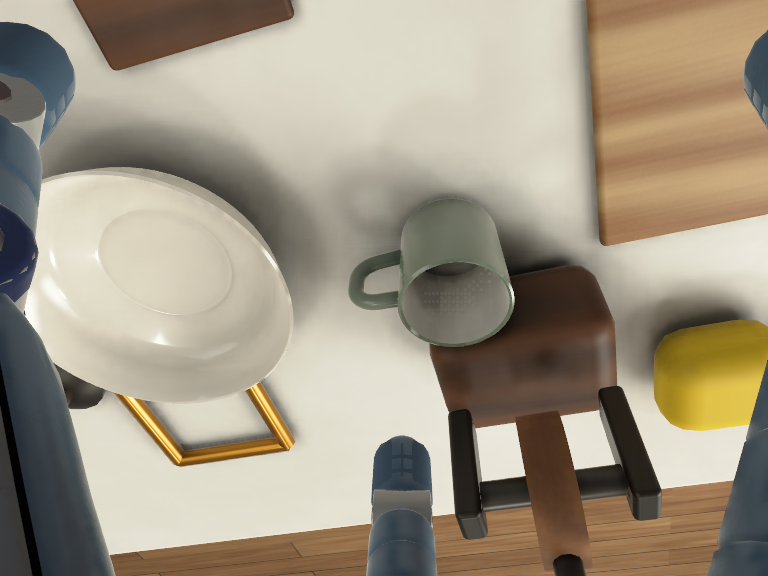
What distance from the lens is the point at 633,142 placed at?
0.369m

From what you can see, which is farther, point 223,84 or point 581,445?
point 581,445

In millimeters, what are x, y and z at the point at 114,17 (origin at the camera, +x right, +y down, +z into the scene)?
(-155, -155, 333)

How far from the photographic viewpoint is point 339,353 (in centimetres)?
51.0

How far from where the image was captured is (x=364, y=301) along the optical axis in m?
0.384

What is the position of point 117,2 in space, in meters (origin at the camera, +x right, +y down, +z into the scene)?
(-0.151, -0.161, 0.328)

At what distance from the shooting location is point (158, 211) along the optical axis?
415 millimetres

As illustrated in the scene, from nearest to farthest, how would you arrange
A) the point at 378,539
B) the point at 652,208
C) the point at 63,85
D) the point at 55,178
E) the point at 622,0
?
the point at 63,85 → the point at 378,539 → the point at 622,0 → the point at 55,178 → the point at 652,208

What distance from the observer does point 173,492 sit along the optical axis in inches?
25.86

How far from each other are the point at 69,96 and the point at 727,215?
41.6cm

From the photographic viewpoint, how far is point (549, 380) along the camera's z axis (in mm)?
408

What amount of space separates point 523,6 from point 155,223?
28.6cm

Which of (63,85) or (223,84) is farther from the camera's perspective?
(223,84)

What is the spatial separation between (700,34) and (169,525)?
0.721m

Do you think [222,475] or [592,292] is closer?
[592,292]

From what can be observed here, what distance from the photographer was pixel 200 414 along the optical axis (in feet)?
1.865

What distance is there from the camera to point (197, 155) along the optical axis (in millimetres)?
394

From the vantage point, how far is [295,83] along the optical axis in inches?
14.24

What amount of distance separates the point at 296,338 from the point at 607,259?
26.0cm

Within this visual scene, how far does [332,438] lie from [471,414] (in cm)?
20.2

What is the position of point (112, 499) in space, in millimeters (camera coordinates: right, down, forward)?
(-314, 244, 670)

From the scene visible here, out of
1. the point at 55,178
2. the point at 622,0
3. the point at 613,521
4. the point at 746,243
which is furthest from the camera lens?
the point at 613,521

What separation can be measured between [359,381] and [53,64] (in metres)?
0.448
